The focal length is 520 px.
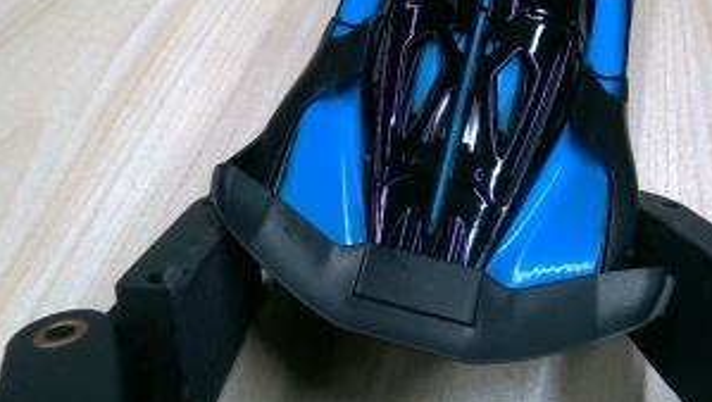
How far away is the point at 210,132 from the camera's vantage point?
0.412 feet

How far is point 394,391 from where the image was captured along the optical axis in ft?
0.315

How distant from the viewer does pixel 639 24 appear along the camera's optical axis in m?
0.136

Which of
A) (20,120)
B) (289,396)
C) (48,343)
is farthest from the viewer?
(20,120)

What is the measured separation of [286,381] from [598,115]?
72mm

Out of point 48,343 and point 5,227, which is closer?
point 48,343

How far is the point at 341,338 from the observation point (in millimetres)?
101

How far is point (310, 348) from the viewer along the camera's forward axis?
0.101 m

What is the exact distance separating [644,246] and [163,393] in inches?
2.81

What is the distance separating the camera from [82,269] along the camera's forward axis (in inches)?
4.36

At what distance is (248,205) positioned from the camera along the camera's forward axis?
0.242 ft

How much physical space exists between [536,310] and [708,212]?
0.071 m

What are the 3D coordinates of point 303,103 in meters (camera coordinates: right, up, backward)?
(-0.008, 0.015, -0.082)

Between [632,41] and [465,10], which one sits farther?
[632,41]

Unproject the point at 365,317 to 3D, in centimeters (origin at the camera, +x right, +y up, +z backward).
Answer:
(0.1, -1.4, -6.3)

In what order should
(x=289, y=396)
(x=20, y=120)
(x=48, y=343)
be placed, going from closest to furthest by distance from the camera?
(x=48, y=343) → (x=289, y=396) → (x=20, y=120)

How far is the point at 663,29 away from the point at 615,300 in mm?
105

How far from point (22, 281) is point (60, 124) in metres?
0.040

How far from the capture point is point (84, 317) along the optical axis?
0.066 metres

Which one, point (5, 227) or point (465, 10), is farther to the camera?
point (5, 227)

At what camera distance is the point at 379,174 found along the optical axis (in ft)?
0.246

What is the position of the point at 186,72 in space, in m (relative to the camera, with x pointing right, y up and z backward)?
(-0.043, 0.033, -0.135)

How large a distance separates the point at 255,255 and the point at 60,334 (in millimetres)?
25
